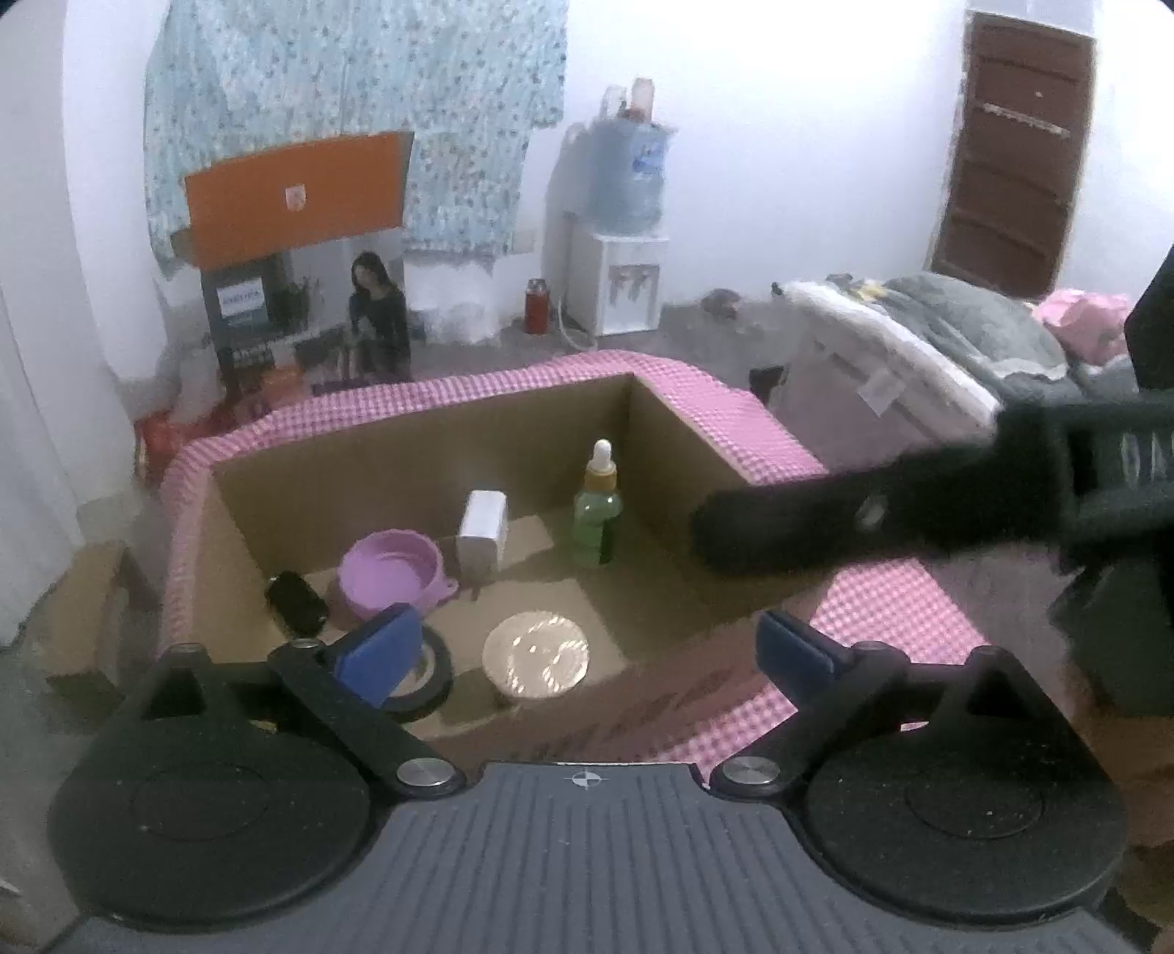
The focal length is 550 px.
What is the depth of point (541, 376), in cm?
53.9
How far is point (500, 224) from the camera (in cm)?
162.0
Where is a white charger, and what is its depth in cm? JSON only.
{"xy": [486, 514], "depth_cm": 35.1}
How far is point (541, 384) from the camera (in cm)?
53.3
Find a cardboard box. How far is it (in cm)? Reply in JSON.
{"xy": [670, 630], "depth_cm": 33.7}
